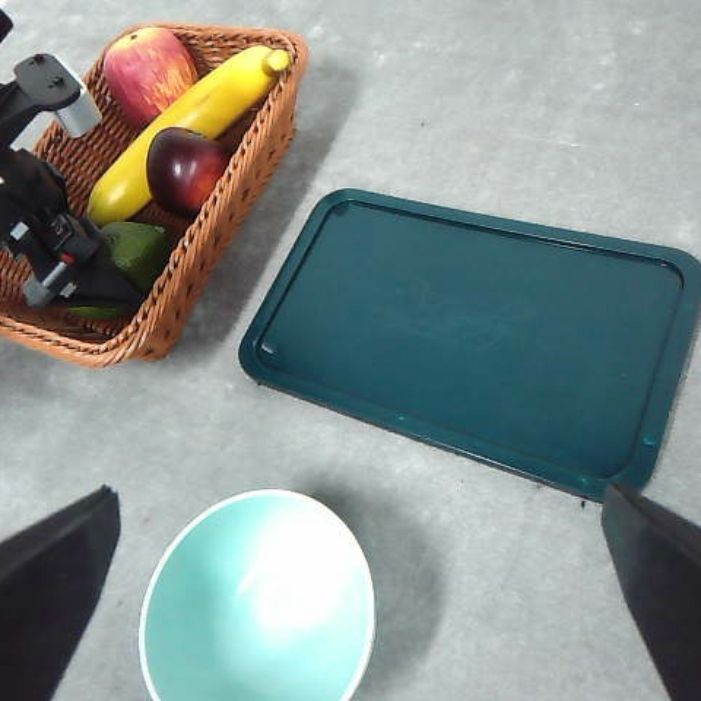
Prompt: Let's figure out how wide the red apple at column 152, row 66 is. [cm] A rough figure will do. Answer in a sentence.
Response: The red apple at column 152, row 66 is roughly 7 centimeters across.

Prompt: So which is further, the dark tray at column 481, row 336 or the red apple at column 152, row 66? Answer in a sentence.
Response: As for the dark tray at column 481, row 336 and the red apple at column 152, row 66, the farther away is the red apple.

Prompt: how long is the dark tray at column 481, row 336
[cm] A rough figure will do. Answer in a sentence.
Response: The object referred to as the dark tray at column 481, row 336 is roughly 27 centimeters long.

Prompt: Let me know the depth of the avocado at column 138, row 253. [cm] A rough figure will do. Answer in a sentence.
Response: The avocado at column 138, row 253 sits 45 centimeters from the camera.

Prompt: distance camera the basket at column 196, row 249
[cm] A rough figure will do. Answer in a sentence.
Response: Looking through the camera, the basket at column 196, row 249 is about 43 centimeters away.

